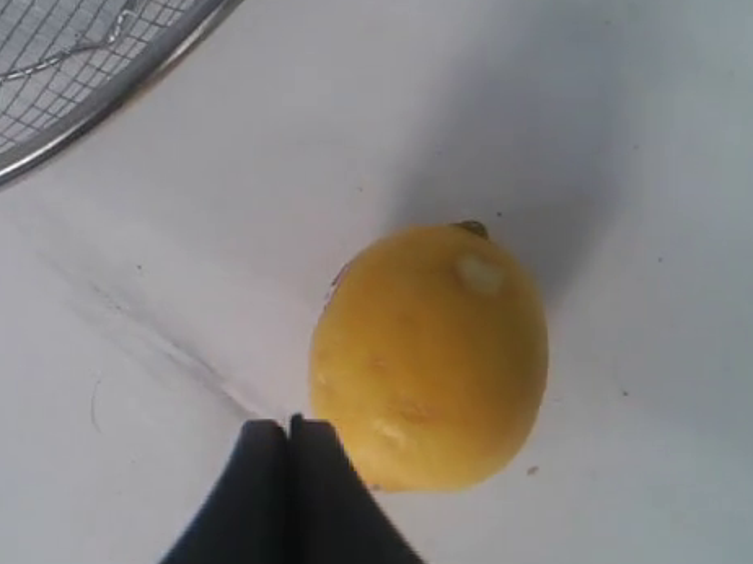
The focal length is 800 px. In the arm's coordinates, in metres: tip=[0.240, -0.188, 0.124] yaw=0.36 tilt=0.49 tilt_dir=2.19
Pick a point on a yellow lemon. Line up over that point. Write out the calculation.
Yellow lemon: at (429, 356)
Going straight down, the gripper lands at: (334, 418)
Gap right in the picture ~ 0.024 m
Gap up in the picture ~ 0.018 m
Picture right, in the arm's axes = (cos(yaw), sin(yaw)) = (cos(0.36), sin(0.36)) = (0.936, 0.352)
Picture up, in the arm's axes = (-sin(yaw), cos(yaw)) = (-0.352, 0.936)
Move = gap right * picture right + gap up * picture up = 0.024 * (0.936, 0.352) + 0.018 * (-0.352, 0.936) = (0.016, 0.025) m
Target = tip + move = (0.240, -0.188) + (0.016, 0.025) = (0.256, -0.163) m
Length of the move = sqrt(0.016**2 + 0.025**2) = 0.030 m
Already lined up (within 0.02 m)? 0.030 >= 0.02, so no
